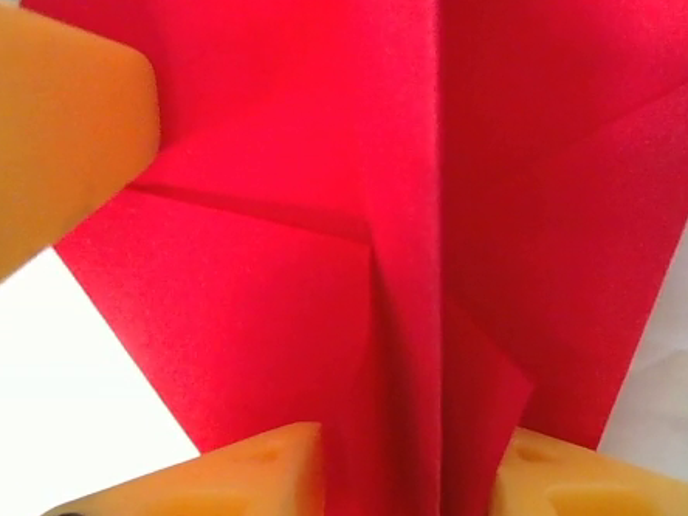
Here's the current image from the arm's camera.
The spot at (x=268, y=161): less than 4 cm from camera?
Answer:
no
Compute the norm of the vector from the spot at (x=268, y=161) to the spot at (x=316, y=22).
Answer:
~0.022 m
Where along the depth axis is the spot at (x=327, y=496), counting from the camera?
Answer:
~0.091 m
